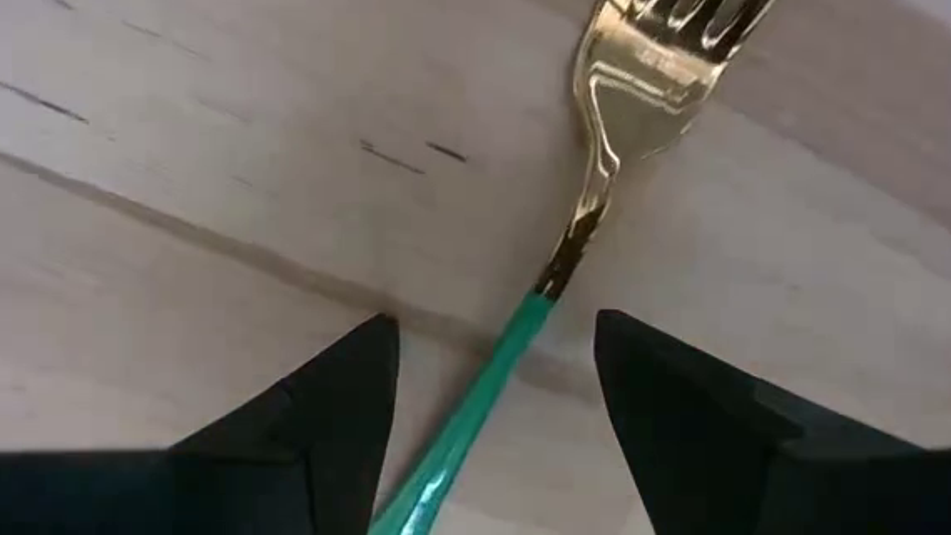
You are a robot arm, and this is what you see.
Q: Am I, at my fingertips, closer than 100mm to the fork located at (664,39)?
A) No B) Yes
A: B) Yes
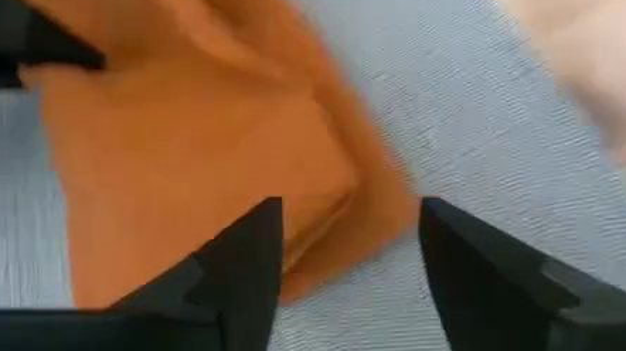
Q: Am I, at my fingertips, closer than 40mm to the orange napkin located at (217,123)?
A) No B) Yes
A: A) No
